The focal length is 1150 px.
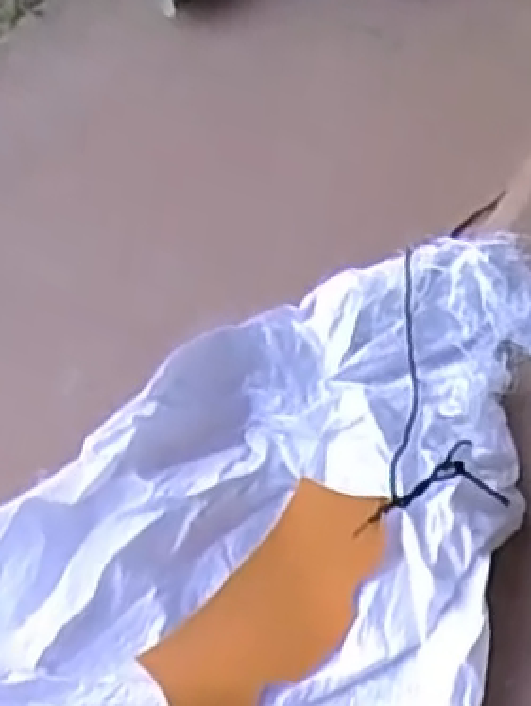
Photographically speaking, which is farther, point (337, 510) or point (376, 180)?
point (376, 180)

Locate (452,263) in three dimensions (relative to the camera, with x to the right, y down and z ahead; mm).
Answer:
(184, -88, 1118)

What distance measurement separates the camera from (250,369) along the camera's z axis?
1.080 meters

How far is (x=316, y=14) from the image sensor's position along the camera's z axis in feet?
5.156

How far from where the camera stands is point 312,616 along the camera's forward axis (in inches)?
35.03

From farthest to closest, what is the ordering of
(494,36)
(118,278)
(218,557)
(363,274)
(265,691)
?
1. (494,36)
2. (118,278)
3. (363,274)
4. (218,557)
5. (265,691)

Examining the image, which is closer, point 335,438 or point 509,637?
point 509,637

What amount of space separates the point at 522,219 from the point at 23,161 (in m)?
0.588

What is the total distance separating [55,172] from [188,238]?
0.194 meters

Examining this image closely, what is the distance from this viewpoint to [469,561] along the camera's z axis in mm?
838

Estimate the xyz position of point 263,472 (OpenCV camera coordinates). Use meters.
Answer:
(-0.001, 0.102, 0.972)

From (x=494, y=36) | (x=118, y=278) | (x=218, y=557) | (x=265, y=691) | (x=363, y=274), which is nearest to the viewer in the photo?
(x=265, y=691)

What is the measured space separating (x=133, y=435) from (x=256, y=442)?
0.112 metres

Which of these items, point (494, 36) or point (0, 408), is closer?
point (0, 408)

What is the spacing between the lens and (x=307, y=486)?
938mm

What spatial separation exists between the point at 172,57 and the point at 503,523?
2.906 feet

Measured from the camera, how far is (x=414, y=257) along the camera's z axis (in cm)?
114.2

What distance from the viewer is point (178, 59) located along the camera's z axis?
1527 mm

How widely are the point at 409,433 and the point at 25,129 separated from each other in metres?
0.736

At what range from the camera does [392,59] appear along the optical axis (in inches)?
58.06

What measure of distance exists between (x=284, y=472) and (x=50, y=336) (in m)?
0.359

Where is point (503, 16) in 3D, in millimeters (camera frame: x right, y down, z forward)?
(314, -443, 1515)

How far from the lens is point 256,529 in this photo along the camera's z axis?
37.88 inches
